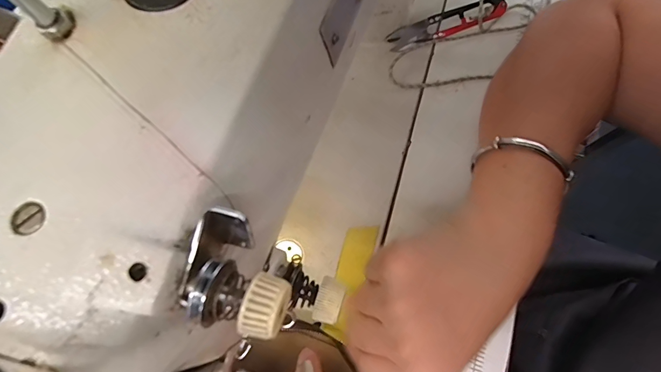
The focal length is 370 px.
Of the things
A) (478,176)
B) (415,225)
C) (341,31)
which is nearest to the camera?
(341,31)

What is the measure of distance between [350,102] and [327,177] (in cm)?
7.6

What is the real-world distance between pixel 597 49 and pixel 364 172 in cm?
19.7

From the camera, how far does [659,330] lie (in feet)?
0.799

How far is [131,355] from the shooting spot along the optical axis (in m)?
0.092

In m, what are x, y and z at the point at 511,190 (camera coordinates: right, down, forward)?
(0.111, 0.003, 0.217)

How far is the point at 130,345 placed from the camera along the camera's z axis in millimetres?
91

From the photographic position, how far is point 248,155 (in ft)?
0.361

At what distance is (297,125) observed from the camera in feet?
0.437

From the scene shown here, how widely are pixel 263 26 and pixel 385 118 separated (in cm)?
23.5

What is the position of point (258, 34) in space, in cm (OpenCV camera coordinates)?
(-2.1, -4.5, 10.7)

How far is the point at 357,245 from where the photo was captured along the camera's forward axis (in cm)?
30.5

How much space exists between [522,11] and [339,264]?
0.990ft

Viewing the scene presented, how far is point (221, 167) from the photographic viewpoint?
0.102 metres

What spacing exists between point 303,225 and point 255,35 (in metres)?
0.218

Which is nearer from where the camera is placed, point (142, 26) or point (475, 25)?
point (142, 26)

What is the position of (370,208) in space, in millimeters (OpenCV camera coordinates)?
(35, 19, 310)

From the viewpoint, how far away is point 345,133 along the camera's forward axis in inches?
13.00

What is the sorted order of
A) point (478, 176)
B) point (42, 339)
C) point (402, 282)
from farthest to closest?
1. point (478, 176)
2. point (402, 282)
3. point (42, 339)

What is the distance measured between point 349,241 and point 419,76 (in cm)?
16.6

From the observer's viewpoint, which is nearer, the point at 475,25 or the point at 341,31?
the point at 341,31

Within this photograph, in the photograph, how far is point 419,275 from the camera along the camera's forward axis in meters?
0.191

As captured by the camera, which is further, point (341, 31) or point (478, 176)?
point (478, 176)
